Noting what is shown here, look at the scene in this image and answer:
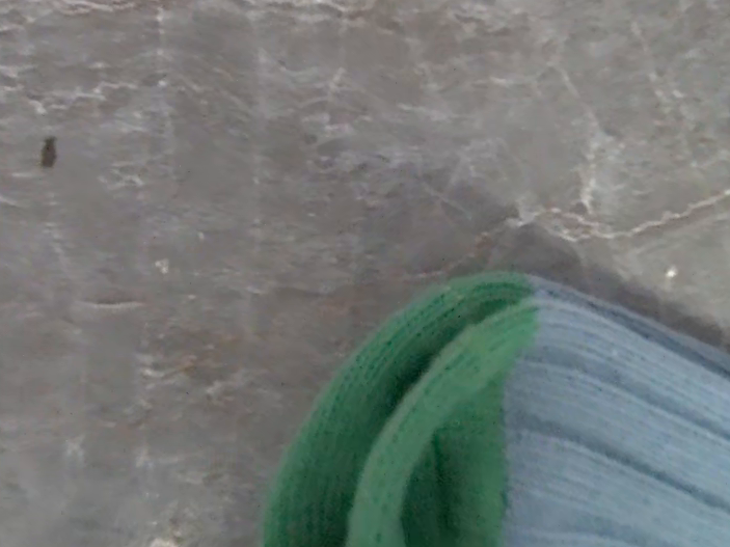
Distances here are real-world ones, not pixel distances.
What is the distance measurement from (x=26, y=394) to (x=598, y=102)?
0.114 m

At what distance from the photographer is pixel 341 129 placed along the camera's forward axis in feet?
0.405

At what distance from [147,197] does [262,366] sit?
0.115 feet

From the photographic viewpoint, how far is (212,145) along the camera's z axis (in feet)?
0.409

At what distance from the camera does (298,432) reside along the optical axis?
5.05 inches

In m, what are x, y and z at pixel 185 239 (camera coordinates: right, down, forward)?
(-0.032, -0.006, 0.126)

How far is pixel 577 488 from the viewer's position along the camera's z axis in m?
0.125

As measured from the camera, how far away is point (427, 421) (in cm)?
11.7

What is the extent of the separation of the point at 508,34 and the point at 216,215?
0.197ft

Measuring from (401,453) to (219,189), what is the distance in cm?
5.3

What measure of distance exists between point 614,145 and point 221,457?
0.287ft

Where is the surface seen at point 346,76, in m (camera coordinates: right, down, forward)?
(-0.003, -0.033, 0.123)

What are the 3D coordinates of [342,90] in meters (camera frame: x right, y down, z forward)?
(-0.004, -0.031, 0.123)

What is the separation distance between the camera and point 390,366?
12.0 centimetres

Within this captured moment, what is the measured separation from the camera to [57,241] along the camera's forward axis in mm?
127

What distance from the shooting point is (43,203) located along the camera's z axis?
0.126 meters

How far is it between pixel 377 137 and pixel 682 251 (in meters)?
0.057

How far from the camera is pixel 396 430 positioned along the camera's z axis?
0.116m
